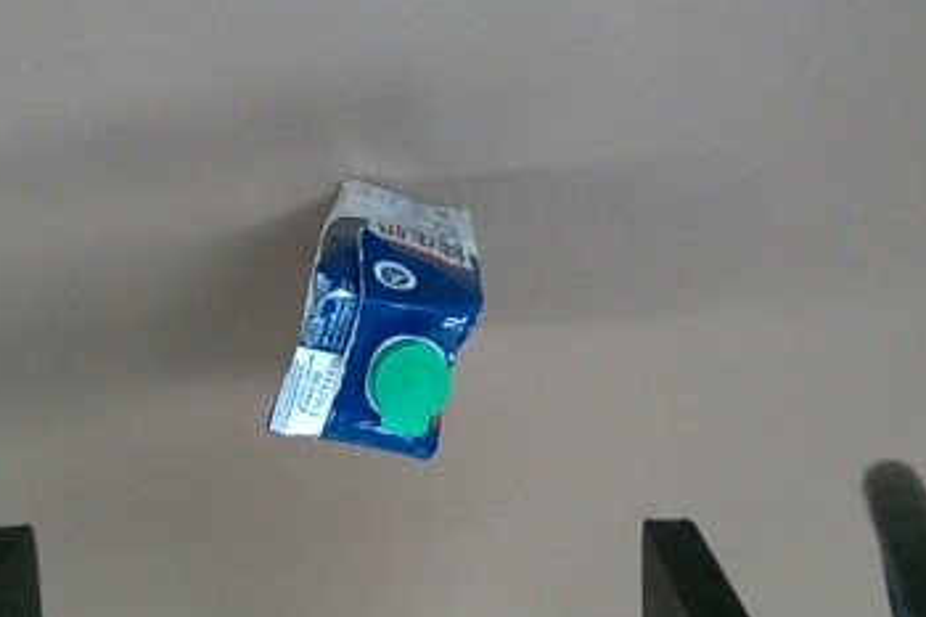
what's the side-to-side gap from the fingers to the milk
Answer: Right 0.3 centimeters.
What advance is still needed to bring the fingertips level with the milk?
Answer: 23.5 centimeters.
